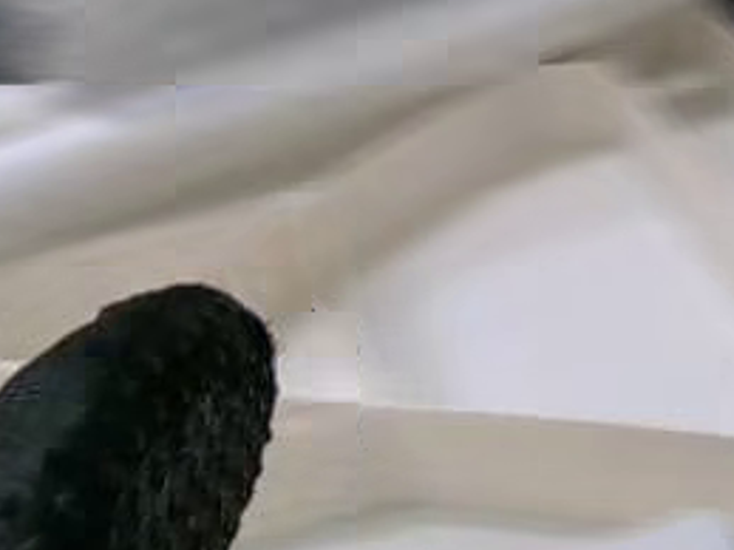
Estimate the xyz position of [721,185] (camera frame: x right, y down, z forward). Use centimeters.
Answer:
(10.1, -2.5, 32.1)

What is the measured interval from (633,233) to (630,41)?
0.078 meters

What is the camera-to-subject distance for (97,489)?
2.85 inches

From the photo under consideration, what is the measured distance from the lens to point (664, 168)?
34.3cm

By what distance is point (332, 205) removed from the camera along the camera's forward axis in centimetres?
32.8

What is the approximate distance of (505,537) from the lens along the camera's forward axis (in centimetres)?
23.7

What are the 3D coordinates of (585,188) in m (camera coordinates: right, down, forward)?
(0.067, -0.026, 0.348)

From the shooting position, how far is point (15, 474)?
0.071 metres

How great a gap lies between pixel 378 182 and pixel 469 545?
12.8cm

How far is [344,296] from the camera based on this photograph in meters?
0.313

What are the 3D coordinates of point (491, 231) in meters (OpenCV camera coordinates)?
(0.037, -0.013, 0.340)

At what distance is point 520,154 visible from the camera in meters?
0.356

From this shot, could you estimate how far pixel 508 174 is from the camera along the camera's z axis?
13.94 inches

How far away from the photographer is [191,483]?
0.284ft
